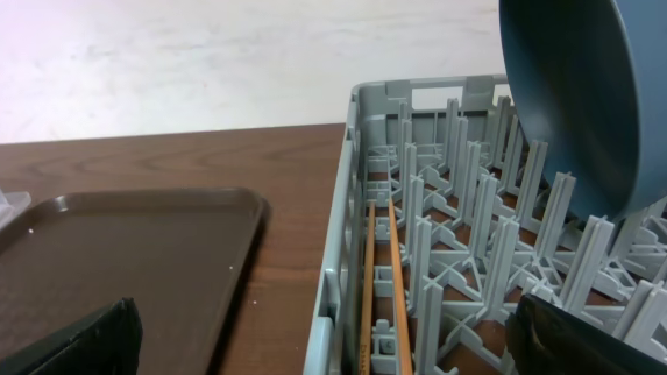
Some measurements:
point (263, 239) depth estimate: 38.1 cm
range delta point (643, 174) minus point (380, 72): -35.5 cm
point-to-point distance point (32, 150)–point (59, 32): 21.4 cm
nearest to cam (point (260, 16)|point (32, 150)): point (260, 16)
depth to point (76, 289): 33.8 cm
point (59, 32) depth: 54.7 cm
